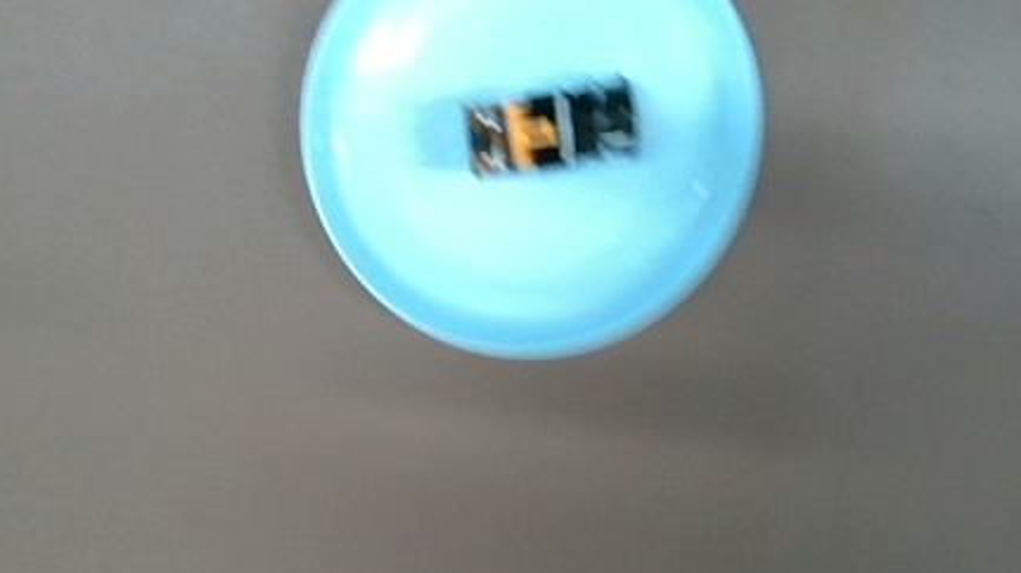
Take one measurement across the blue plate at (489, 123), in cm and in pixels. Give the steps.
Real size ≈ 18.7 cm
Edges: (302, 123), (761, 123)
Size in the image = 761 − 302 = 459 px
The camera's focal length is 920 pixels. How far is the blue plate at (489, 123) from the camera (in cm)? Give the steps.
Distance from the camera = focal length × real size / size in the image = 920 × 18.7 / 459 = 37.5 cm
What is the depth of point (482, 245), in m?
0.401
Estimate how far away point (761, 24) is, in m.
0.377
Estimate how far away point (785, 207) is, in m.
0.397
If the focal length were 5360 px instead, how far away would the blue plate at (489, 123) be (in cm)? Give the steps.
Distance from the camera = focal length × real size / size in the image = 5360 × 18.7 / 459 = 218.4 cm
